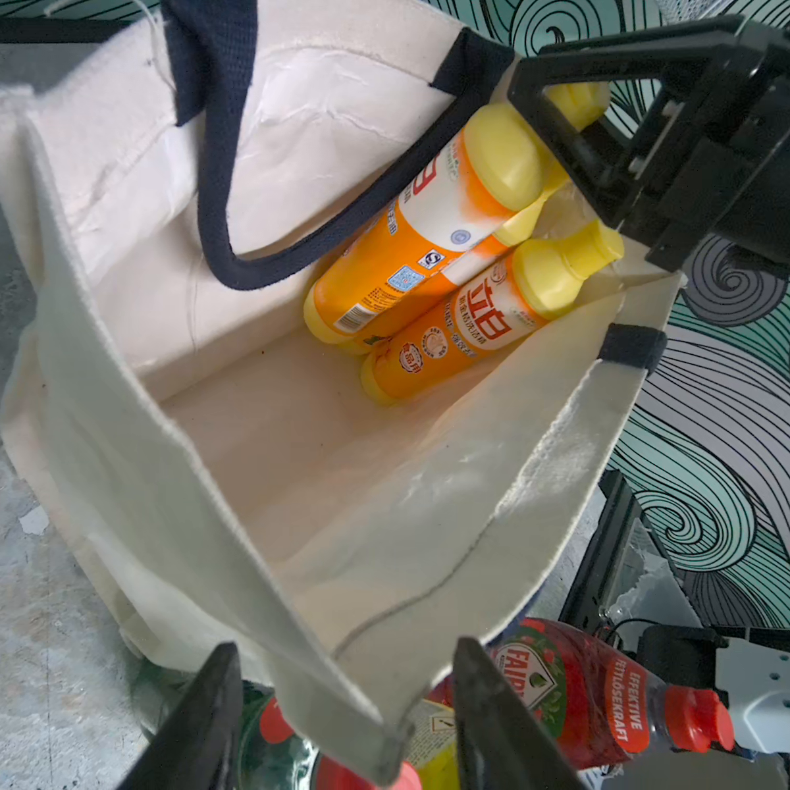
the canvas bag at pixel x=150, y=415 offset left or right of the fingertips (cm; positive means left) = 3.9
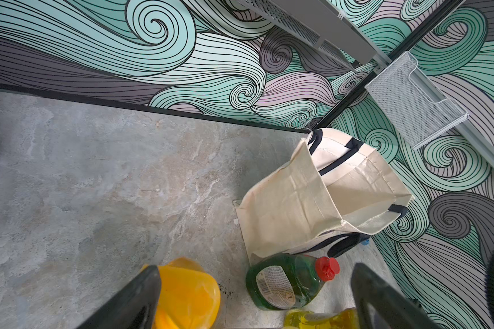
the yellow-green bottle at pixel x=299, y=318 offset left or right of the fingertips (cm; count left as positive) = -8.7
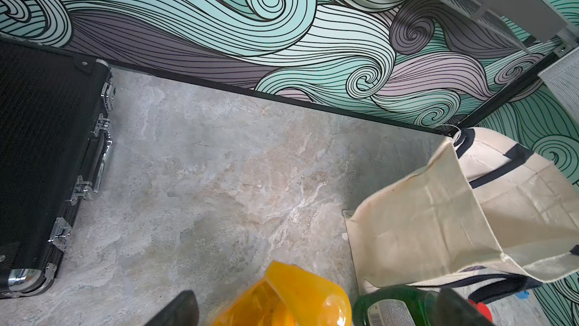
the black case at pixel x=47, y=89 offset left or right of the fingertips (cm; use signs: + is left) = 34.6
